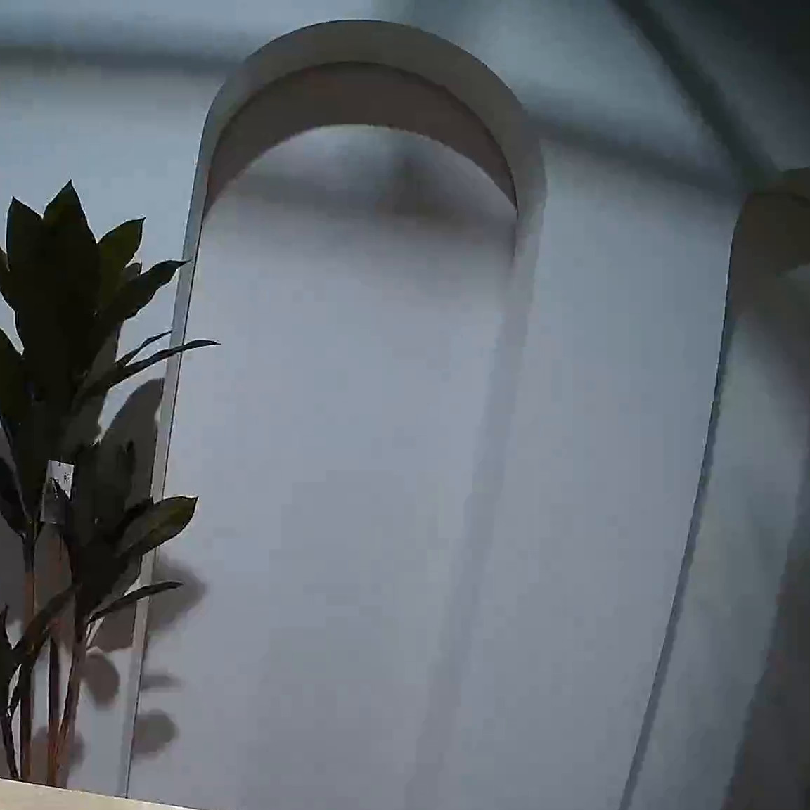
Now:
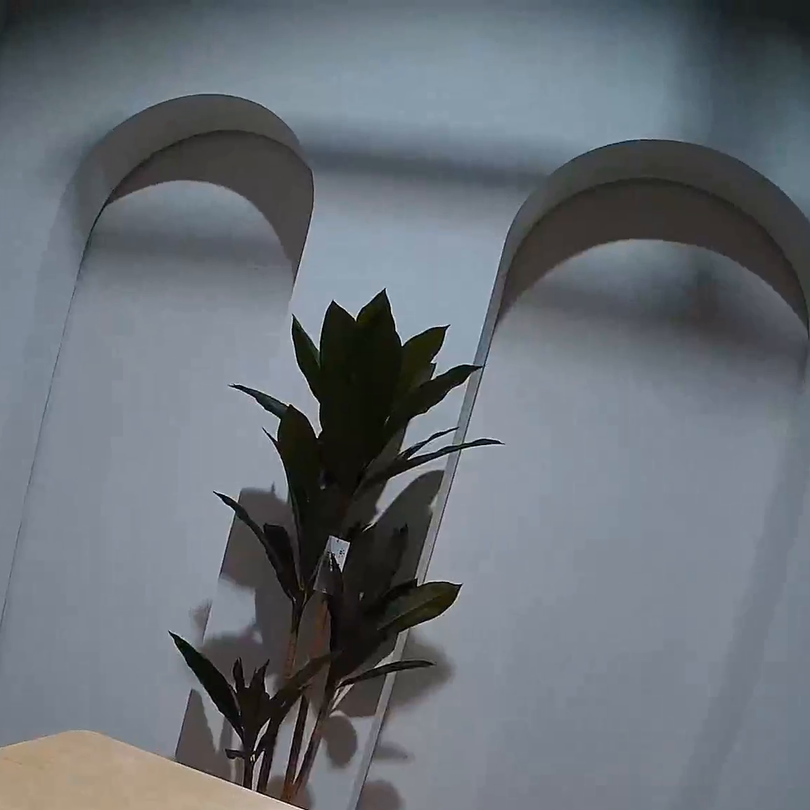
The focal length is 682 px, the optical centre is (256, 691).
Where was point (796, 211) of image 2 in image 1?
[502, 87]
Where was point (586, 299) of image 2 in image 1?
[291, 188]
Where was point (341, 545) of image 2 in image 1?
[64, 469]
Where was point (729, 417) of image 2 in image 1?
[443, 302]
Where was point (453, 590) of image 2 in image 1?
[190, 504]
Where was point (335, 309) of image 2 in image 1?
[18, 205]
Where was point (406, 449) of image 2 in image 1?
[121, 357]
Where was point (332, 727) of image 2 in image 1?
[89, 665]
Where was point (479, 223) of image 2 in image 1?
[174, 112]
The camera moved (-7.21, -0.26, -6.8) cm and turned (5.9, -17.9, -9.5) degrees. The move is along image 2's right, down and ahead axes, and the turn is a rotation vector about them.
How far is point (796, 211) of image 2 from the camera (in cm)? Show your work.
Same point in image 1: (502, 87)
Lens distortion: too large to triangulate
Estimated depth ≈ 128.6 cm
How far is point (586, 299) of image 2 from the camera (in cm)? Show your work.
Same point in image 1: (291, 188)
Lens distortion: too large to triangulate
Estimated depth ≈ 163.1 cm
